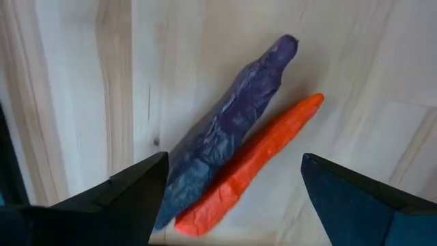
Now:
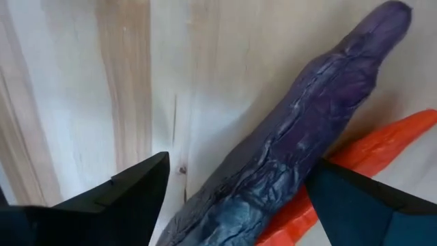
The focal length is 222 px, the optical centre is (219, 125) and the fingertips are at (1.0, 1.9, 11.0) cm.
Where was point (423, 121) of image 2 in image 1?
[314, 102]
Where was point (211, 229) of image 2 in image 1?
[173, 179]
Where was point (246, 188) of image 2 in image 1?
[199, 149]
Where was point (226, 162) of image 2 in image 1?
[186, 134]
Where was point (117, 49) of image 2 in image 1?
[110, 54]
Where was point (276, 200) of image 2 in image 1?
[219, 158]
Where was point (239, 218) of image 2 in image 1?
[193, 171]
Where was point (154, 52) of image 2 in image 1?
[134, 57]
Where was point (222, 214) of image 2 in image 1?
[181, 168]
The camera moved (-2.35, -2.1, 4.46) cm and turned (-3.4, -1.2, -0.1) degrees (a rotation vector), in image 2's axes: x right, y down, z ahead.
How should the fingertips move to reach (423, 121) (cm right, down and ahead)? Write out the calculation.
In image 1: (314, 102)
Lens distortion: small
With the camera's turn undone = (314, 102) rotated by (3.4, 1.2, 0.1) degrees = (320, 88)
Disparity in x = 320 - 423 = -103 px
Pixels from centre = 320 - 219 = 101 px
Depth = (focal length · move right - pixels from centre · move ahead) / disparity = (222 · (-2.35) - 101 · 4.46) / (-103) = (-521.7 - 450.46) / (-103) = -972.16 / (-103) = 9.4 cm
Right of the camera = (x - centre x) · depth / focal length = (423 - 219) · 9.4 / 222 = 8.6 cm
Down from the camera = (y - centre y) · depth / focal length = (121 - 125) · 9.4 / 222 = -0.2 cm
Offset = (right, down, depth) - fingertips = (8.6, -0.2, 9.4) - (1.0, 1.9, 11.0) = (7.6, -2.1, -1.6) cm
Between the fingers? no
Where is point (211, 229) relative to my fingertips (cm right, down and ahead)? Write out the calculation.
In image 1: (173, 179)
Lens distortion: small
With the camera's turn undone = (173, 179) rotated by (3.4, 1.2, 0.1) degrees = (178, 165)
Disparity in y = 165 - 229 = -64 px
Pixels from centre = 165 - 125 = 40 px
Depth = (focal length · move down - pixels from centre · move ahead) / disparity = (222 · (-2.1) - 40 · 4.46) / (-64) = (-466.2 - 178.4) / (-64) = -644.6 / (-64) = 10.1 cm
Right of the camera = (x - centre x) · depth / focal length = (211 - 219) · 10.1 / 222 = -0.4 cm
Down from the camera = (y - centre y) · depth / focal length = (229 - 125) · 10.1 / 222 = 4.7 cm
Offset = (right, down, depth) - fingertips = (-0.4, 4.7, 10.1) - (1.0, 1.9, 11.0) = (-1.4, 2.8, -0.9) cm
Between the fingers? no
